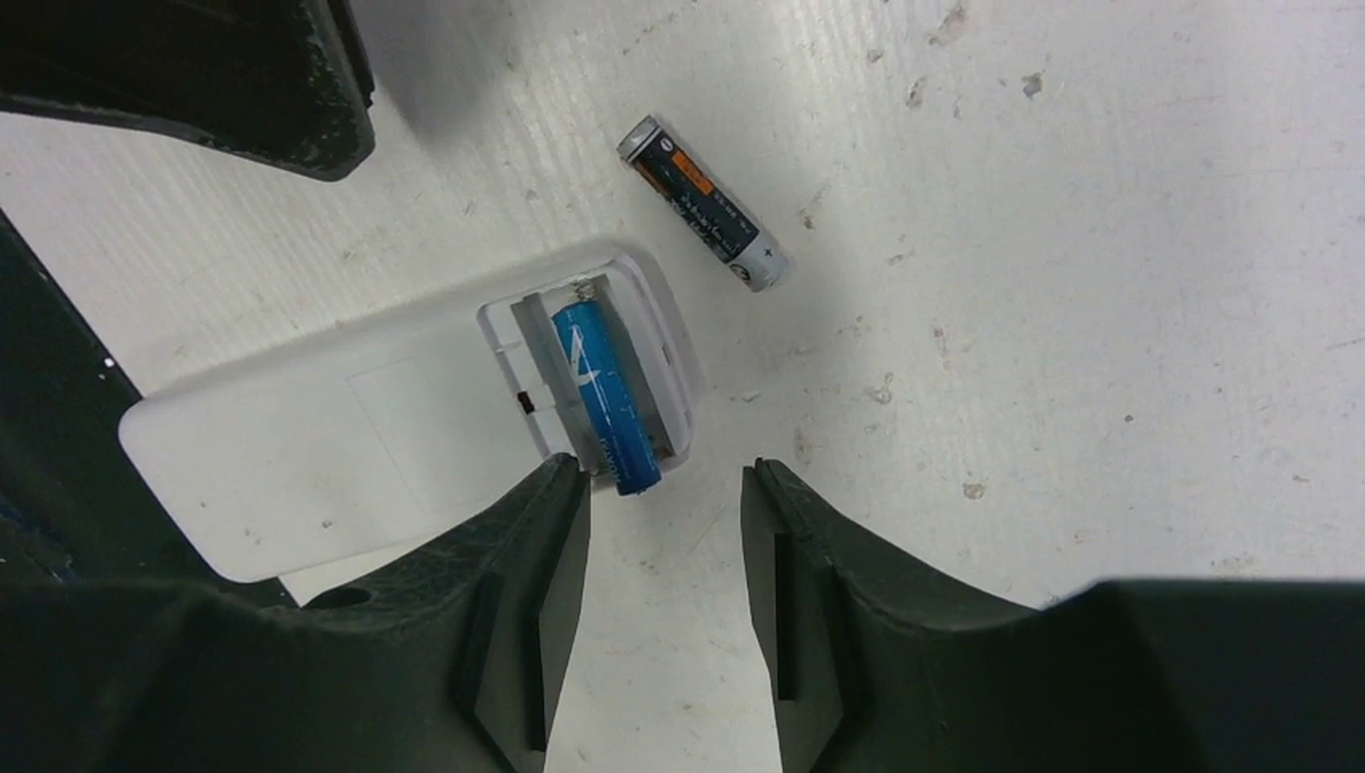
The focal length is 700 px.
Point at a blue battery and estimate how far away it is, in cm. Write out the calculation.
Location: (580, 322)
Opposite edges: (573, 303), (640, 489)
Apparent span = √((640 - 573)² + (489 - 303)²) = 198 px
True span ≈ 4.2 cm
Depth = focal length × true span / apparent span = 700 × 4.2 / 198 = 14.8 cm
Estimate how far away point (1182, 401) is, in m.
0.162
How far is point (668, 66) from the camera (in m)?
0.139
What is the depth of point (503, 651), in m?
0.080
